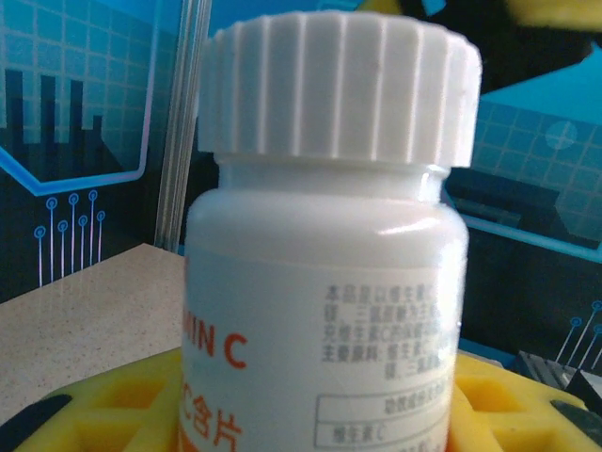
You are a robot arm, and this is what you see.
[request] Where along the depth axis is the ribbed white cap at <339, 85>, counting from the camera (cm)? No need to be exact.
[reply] 4 centimetres
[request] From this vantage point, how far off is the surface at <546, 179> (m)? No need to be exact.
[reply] 0.59 metres
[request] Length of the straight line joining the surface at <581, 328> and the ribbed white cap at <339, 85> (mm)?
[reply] 779 millimetres
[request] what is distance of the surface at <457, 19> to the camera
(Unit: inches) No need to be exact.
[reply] 6 inches
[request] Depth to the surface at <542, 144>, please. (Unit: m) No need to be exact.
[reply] 0.58 metres
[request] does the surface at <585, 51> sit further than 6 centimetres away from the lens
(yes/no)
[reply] yes
